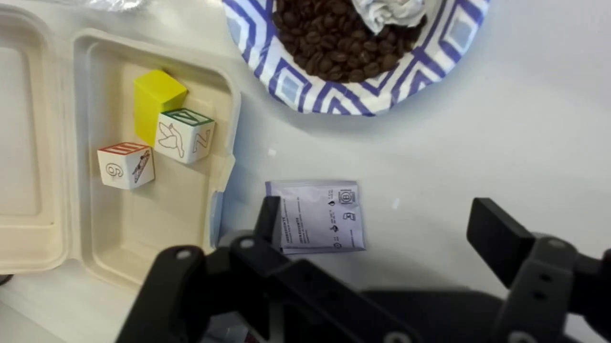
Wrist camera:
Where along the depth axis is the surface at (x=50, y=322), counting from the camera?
45.3 cm
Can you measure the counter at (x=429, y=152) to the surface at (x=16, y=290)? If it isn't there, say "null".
53.1 cm
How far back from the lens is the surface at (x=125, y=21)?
27.8 cm
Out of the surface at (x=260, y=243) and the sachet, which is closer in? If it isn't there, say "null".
the surface at (x=260, y=243)
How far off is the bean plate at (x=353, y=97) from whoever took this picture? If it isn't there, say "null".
21.2 cm
